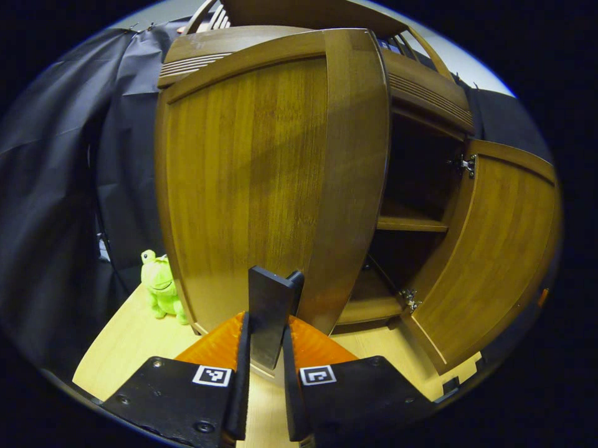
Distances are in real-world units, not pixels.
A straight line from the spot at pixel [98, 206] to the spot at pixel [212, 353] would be 70 cm long.
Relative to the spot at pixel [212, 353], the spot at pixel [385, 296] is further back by 41 cm.
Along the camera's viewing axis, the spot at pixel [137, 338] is 30 cm out.
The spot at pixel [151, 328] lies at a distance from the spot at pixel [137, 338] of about 6 cm.
